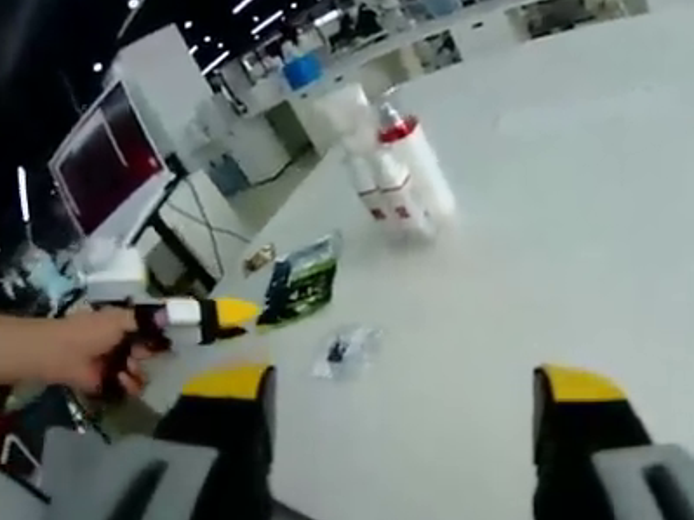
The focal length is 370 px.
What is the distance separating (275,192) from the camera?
347.8 cm

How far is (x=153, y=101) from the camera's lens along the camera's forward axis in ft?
11.876

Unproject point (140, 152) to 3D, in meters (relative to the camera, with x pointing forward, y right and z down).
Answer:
(0.628, -0.429, -0.197)

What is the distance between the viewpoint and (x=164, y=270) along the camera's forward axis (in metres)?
2.029

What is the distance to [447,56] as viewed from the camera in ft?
11.975

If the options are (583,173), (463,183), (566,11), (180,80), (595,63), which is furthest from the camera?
(180,80)

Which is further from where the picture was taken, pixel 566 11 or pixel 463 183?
pixel 566 11

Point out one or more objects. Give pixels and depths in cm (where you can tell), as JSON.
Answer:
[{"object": "pouch", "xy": [300, 277], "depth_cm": 48.8}, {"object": "bottles", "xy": [393, 174], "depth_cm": 35.4}, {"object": "small clear sachet", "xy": [348, 352]}]

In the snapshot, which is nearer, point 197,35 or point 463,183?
point 463,183

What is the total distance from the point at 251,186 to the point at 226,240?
213.2 cm

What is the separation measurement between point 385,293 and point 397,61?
3113 millimetres

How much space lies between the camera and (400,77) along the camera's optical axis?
115.73 inches

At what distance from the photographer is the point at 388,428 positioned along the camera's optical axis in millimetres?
255

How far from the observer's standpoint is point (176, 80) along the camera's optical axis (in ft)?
12.339

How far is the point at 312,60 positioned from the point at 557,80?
9.206ft

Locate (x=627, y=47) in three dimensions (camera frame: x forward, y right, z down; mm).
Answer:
(491, 578, -431)

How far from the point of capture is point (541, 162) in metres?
0.388

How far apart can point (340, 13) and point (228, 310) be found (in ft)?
17.832
